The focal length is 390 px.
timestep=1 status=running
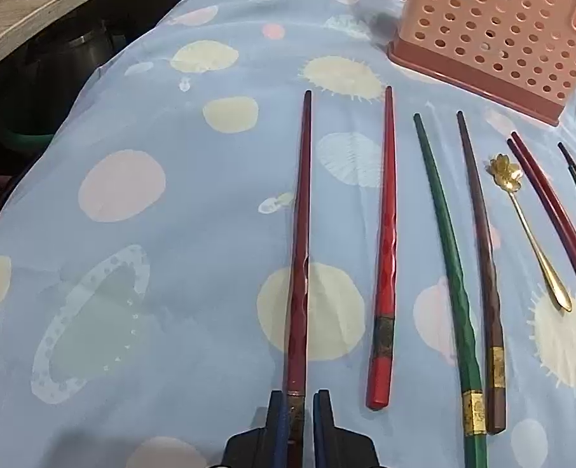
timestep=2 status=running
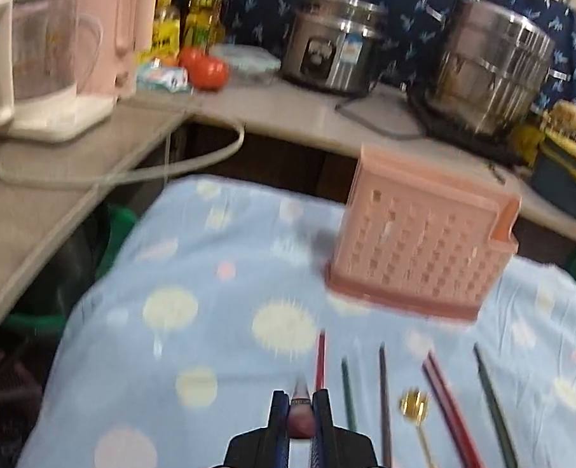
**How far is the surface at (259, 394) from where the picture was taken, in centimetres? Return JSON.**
{"result_cm": 29}

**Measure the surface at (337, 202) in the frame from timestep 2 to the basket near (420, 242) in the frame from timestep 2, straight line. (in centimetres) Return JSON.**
{"result_cm": 50}

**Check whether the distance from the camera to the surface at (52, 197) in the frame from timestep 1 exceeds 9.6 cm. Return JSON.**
{"result": true}

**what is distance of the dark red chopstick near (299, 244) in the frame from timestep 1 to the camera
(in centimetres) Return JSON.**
{"result_cm": 18}

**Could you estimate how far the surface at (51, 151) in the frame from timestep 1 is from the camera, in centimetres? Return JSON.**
{"result_cm": 20}

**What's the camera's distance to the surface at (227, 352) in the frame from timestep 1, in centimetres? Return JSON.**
{"result_cm": 14}

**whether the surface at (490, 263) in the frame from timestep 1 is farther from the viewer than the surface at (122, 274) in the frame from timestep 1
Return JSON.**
{"result": true}

